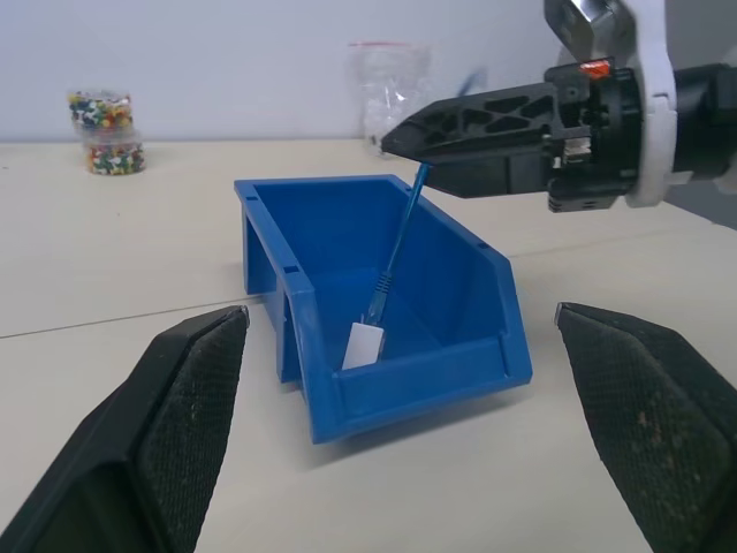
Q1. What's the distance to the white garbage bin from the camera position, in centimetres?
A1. I can't see the white garbage bin here.

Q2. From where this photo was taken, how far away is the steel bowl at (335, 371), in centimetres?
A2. I can't find the steel bowl in this picture.

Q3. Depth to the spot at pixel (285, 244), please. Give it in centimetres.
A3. 24.2cm

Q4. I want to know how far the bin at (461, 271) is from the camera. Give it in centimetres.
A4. 27.0cm

